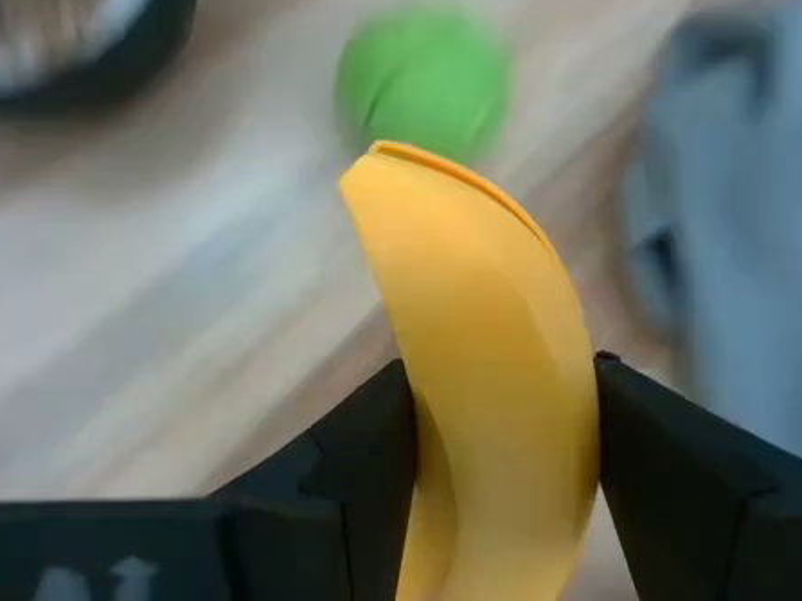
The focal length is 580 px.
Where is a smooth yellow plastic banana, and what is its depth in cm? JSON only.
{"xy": [482, 304], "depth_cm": 7.8}
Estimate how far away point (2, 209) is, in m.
0.170
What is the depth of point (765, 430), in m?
0.199
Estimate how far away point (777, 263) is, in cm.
18.3
